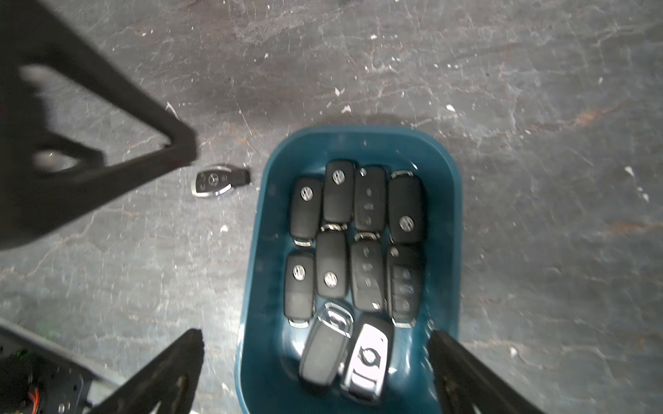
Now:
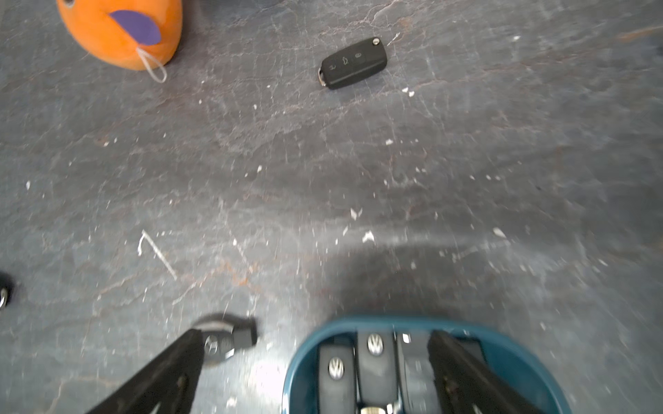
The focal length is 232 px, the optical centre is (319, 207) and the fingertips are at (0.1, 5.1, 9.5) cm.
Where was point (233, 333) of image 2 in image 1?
[231, 172]
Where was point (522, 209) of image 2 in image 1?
[472, 90]
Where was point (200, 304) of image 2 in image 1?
[208, 157]
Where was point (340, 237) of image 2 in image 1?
[324, 109]
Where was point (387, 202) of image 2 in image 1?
[365, 83]
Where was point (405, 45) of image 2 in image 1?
out of view
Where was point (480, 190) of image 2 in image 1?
[440, 76]
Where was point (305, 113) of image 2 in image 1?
[308, 12]
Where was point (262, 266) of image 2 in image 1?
[260, 130]
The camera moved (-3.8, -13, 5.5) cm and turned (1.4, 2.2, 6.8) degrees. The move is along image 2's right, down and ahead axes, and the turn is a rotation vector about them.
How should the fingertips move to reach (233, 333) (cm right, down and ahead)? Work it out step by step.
Match in image 1: (231, 172)
Lens distortion: small, but non-square pixels can throw off triangulation
Estimated depth ≈ 21.9 cm
Right of the camera ≈ -8.0 cm
Down from the camera ≈ 11.1 cm
From the fingertips = (right, down, depth) - fingertips = (-8.0, 11.1, 21.9) - (0.1, 5.1, 9.5) = (-8.1, 6.0, 12.4) cm
Between the fingers? no
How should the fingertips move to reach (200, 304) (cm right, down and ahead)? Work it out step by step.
Match in image 1: (208, 157)
Lens distortion: small, but non-square pixels can throw off triangulation
Estimated depth ≈ 24.3 cm
Right of the camera ≈ -12.4 cm
Down from the camera ≈ 9.5 cm
From the fingertips = (right, down, depth) - fingertips = (-12.4, 9.5, 24.3) - (0.1, 5.1, 9.5) = (-12.5, 4.4, 14.8) cm
Between the fingers? no
